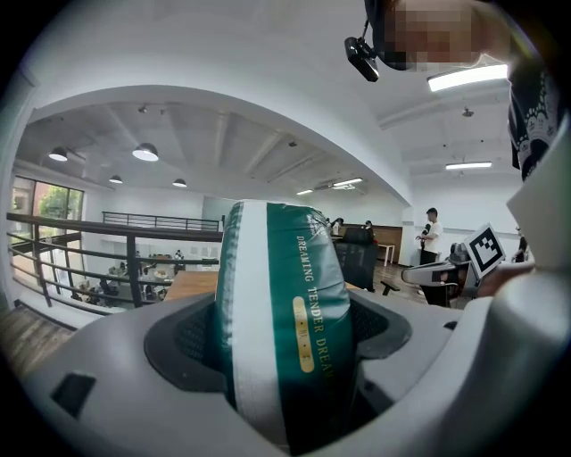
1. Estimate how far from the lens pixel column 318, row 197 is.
approximately 21.9 ft
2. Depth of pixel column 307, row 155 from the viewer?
approximately 13.8 ft
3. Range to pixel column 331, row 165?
approximately 14.6 ft
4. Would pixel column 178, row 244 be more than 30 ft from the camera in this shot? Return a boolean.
false
